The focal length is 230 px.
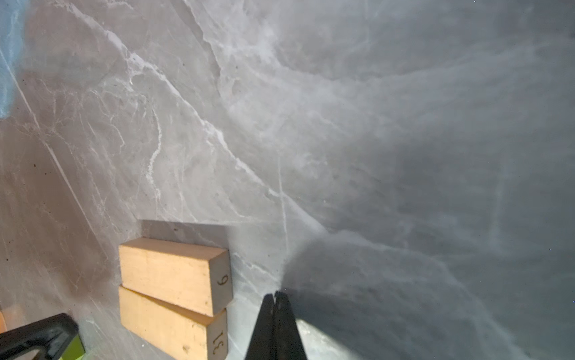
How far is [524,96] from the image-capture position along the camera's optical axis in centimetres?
6.3

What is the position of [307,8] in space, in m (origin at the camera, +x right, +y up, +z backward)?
(0.007, 0.061, -0.086)

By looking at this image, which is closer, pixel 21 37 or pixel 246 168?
pixel 246 168

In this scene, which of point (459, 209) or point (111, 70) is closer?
point (459, 209)

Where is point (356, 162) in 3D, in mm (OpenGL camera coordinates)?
(25, 6, -83)

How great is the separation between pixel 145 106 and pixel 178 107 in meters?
0.030

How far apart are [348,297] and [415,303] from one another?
22 millimetres

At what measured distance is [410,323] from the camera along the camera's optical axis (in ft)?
0.263

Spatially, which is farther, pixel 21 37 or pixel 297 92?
pixel 21 37

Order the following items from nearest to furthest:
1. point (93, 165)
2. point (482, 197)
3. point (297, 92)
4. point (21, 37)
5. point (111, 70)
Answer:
point (482, 197)
point (297, 92)
point (111, 70)
point (93, 165)
point (21, 37)

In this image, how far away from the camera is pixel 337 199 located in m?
0.087

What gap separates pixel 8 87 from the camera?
23.5 centimetres

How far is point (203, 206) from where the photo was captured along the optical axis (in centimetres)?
11.8

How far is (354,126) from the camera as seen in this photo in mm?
82

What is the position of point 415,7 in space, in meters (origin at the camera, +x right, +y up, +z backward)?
(0.039, 0.050, -0.071)

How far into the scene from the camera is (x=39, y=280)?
0.779ft

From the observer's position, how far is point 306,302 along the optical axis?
3.79 inches

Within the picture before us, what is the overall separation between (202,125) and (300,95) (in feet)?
0.179

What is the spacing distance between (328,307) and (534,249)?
6.5 centimetres

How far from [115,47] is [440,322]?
21.5cm

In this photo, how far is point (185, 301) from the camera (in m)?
0.109

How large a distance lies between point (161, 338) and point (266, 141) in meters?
0.114

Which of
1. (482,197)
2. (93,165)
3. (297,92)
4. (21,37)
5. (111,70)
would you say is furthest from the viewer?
(21,37)
